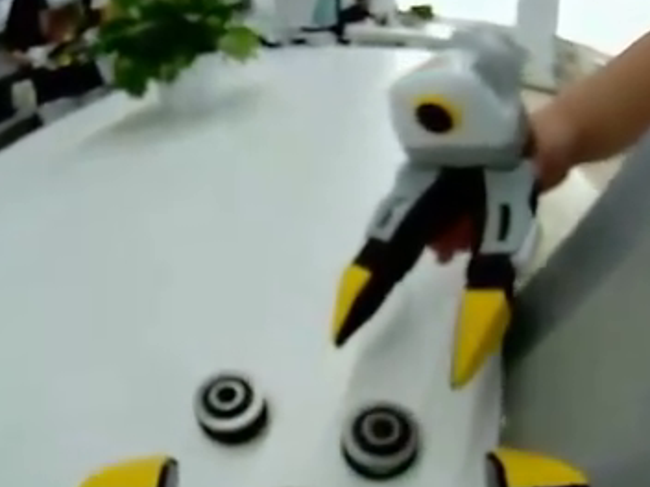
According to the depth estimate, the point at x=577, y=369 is 21.2 centimetres from the camera.
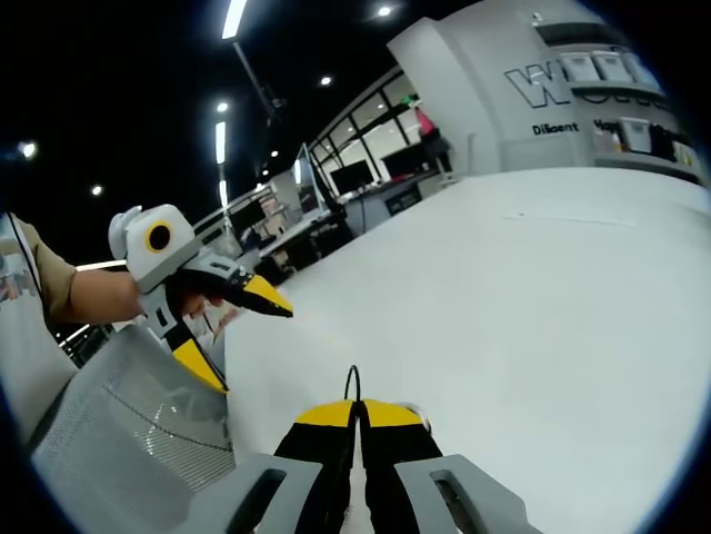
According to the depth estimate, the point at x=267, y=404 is 22.8 centimetres from the camera.
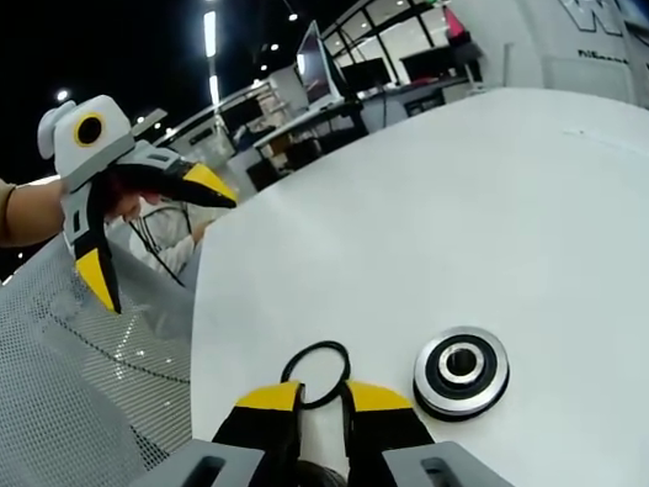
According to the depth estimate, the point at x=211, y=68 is 312.1 centimetres from the camera.
